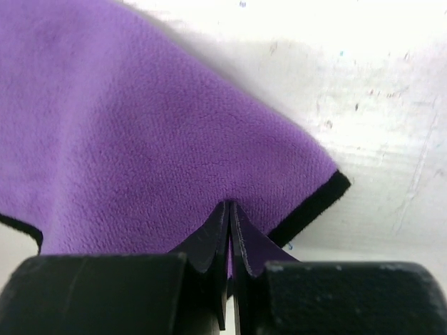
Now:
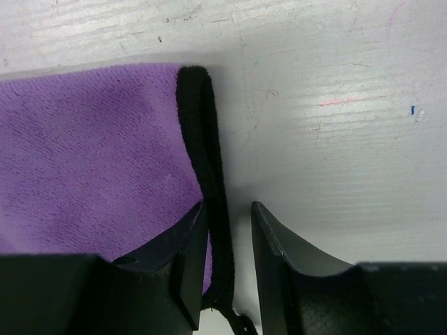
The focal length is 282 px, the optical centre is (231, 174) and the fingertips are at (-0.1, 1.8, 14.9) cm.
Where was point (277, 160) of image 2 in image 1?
[419, 230]
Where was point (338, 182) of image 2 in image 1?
out of view
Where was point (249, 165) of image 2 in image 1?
[392, 230]
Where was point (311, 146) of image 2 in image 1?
out of view
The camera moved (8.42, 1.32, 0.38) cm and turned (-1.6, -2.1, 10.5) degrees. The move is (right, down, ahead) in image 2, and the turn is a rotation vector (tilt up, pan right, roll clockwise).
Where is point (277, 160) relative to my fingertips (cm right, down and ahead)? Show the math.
Match in image 1: (419, 230)
Lens distortion: small
With the camera's turn undone = (419, 230) rotated by (1.6, 2.1, -10.5) degrees = (440, 186)
Disparity in x = 440 - 277 = 163 px
Pixels from centre = 440 - 231 = 209 px
Depth = (focal length × move right - pixels from centre × move ahead) / disparity = (282 × 8.42 - 209 × 0.38) / 163 = (2374.44 - 79.42) / 163 = 2295.02 / 163 = 14.1 cm
Right of the camera = (x - centre x) × depth / focal length = (277 - 231) × 14.1 / 282 = 2.3 cm
Down from the camera = (y - centre y) × depth / focal length = (160 - 174) × 14.1 / 282 = -0.7 cm
Offset = (right, down, depth) - fingertips = (2.3, -0.7, 14.1) - (-0.1, 1.8, 14.9) = (2.4, -2.5, -0.8) cm
Between the fingers? no
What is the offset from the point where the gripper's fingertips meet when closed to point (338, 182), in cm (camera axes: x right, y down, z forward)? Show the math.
Match in image 1: out of view, so can't triangulate
Depth ≈ 13.9 cm
Right of the camera = (x - centre x) × depth / focal length = (338 - 231) × 13.9 / 282 = 5.3 cm
Down from the camera = (y - centre y) × depth / focal length = (182 - 174) × 13.9 / 282 = 0.4 cm
Offset = (right, down, depth) - fingertips = (5.3, 0.4, 13.9) - (-0.1, 1.8, 14.9) = (5.4, -1.4, -1.0) cm
Between the fingers? no
